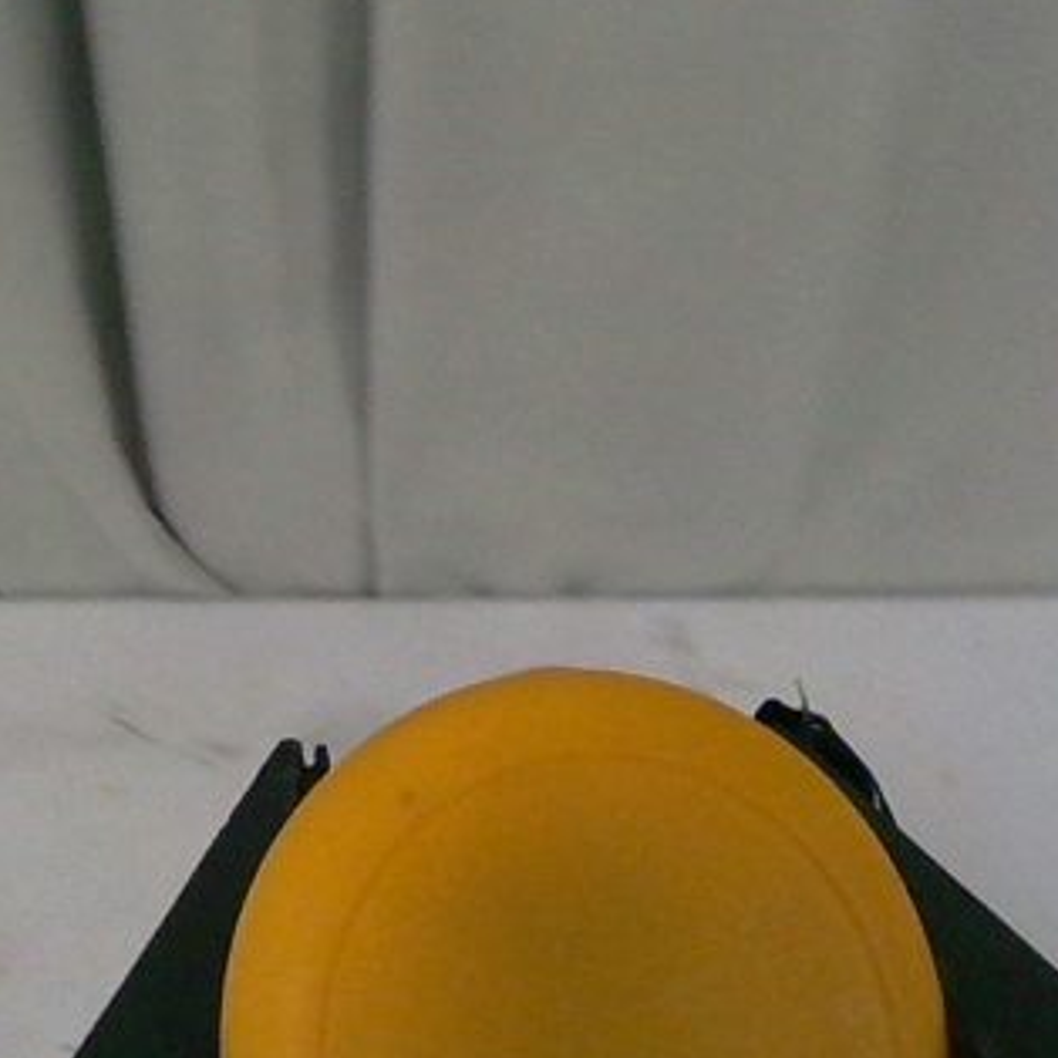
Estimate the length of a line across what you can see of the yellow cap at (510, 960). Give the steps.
Real size ≈ 3.7 cm
Endpoints: (230, 960), (931, 960)
Size in pixels = 931 − 230 = 701 px
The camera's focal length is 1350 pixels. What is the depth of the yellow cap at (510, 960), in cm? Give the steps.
Depth = focal length × real size / size in pixels = 1350 × 3.7 / 701 = 7.1 cm
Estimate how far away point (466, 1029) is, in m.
0.066
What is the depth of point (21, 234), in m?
0.349
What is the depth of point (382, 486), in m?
0.422
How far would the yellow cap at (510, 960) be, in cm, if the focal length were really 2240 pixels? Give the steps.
Depth = focal length × real size / size in pixels = 2240 × 3.7 / 701 = 11.8 cm
